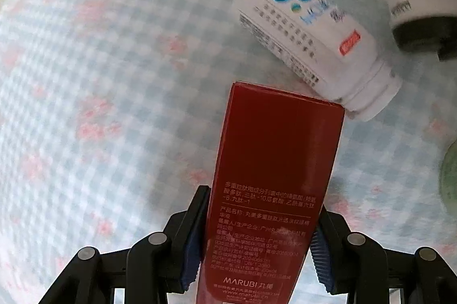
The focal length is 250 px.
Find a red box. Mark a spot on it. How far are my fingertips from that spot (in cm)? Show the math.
Where the fingertips would meet: at (255, 197), depth ≈ 13.1 cm
Red box: at (278, 144), depth ≈ 8.8 cm
Ahead = object depth - fingertip depth = 8.8 - 13.1 = -4.3 cm
Right of the fingertips ≈ 0.8 cm
Down from the fingertips ≈ -3.1 cm
Total distance = √(ahead² + right² + down²) = √((-4.3)² + 0.8² + (-3.1)²) = 5.4 cm
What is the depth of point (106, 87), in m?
0.186
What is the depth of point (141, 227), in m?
0.179
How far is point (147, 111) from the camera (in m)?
0.181
